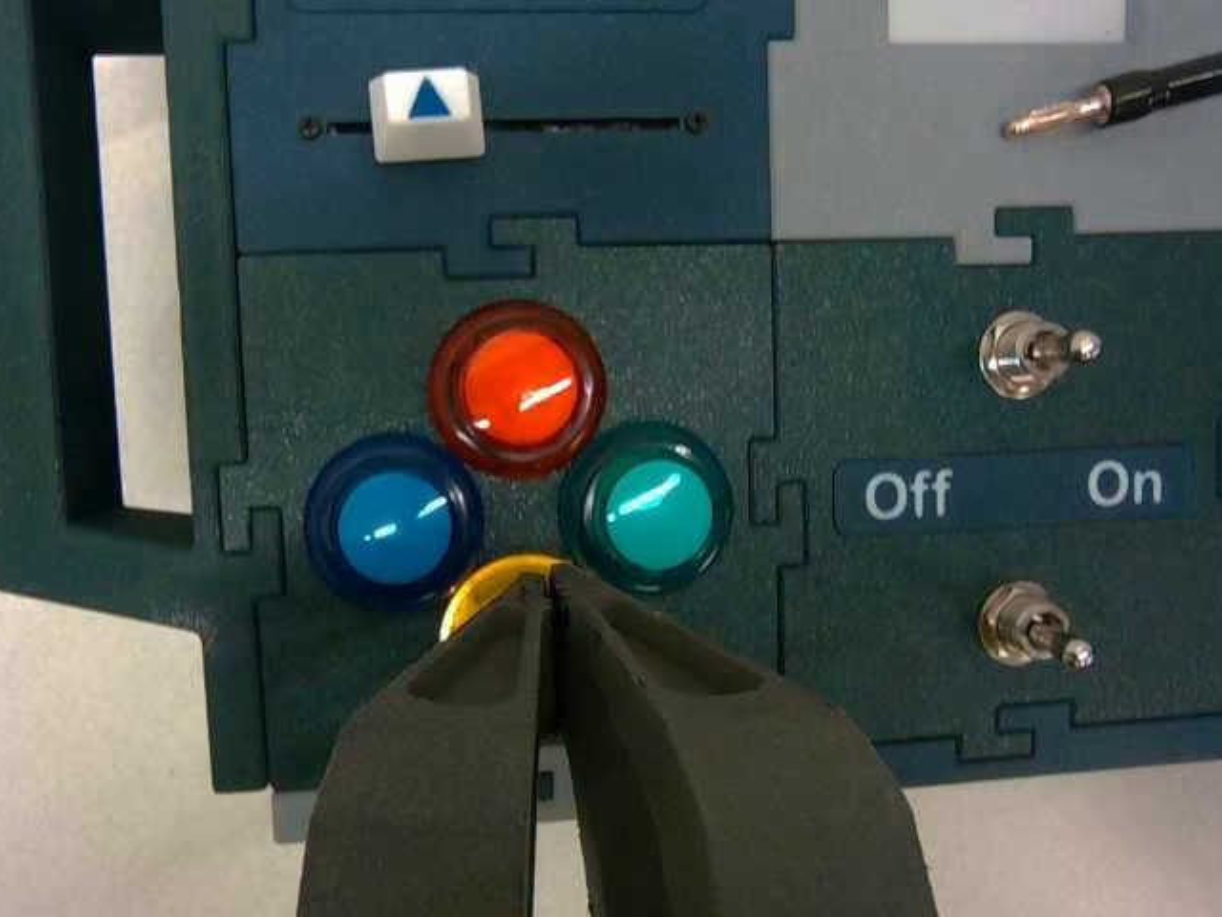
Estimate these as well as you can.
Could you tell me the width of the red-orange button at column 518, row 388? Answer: Probably around 3.2 centimeters.
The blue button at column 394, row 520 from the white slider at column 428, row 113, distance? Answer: I get 6.8 centimeters.
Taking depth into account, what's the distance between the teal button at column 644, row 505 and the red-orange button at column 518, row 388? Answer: 3.1 centimeters or so.
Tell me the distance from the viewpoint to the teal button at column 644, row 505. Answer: About 14.9 centimeters.
